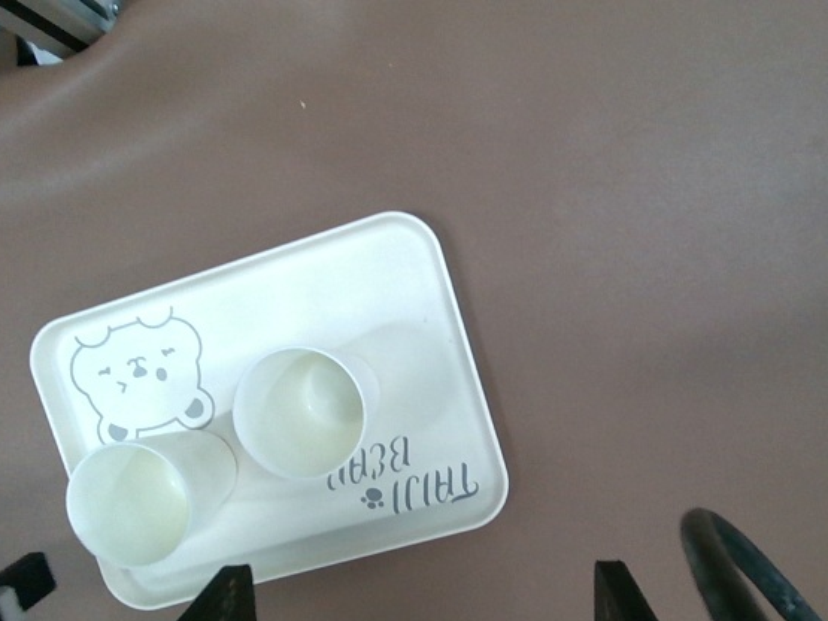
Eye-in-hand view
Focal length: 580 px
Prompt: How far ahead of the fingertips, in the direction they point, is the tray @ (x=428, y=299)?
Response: approx. 238 millimetres

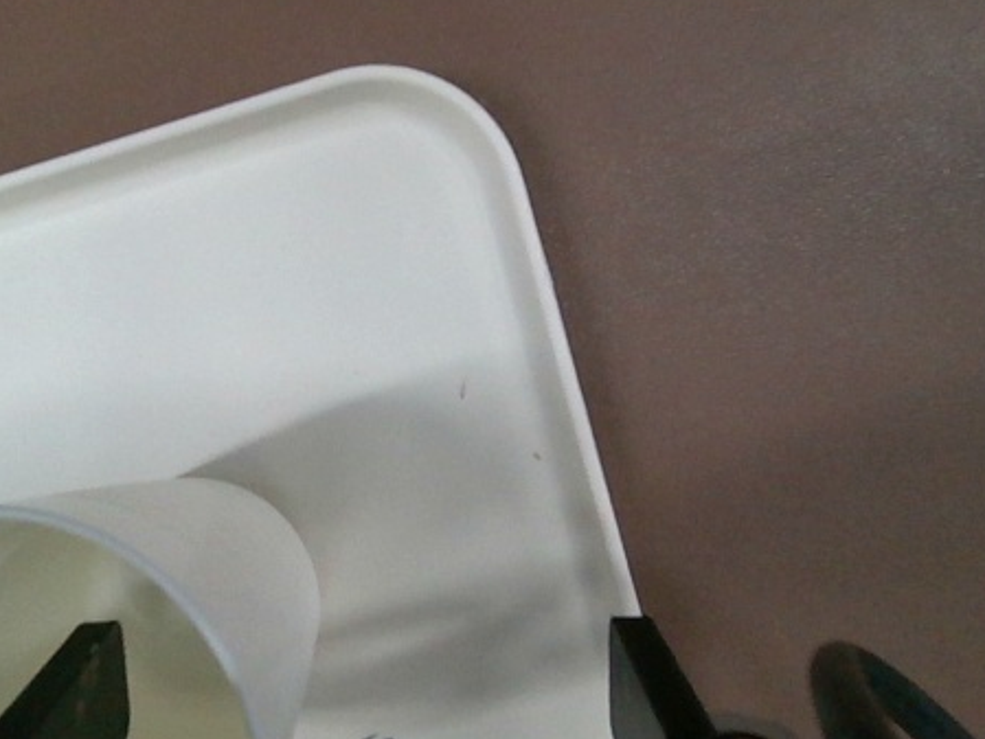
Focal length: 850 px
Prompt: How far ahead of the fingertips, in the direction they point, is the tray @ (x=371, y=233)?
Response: approx. 42 millimetres

